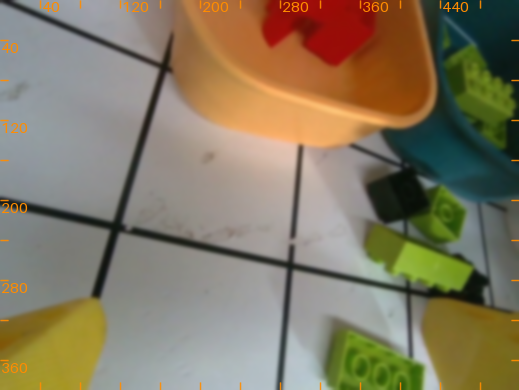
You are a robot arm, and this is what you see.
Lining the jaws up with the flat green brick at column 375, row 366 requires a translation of 6.6 cm right and 9.7 cm down.
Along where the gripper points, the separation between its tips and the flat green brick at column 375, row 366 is 5.3 cm.
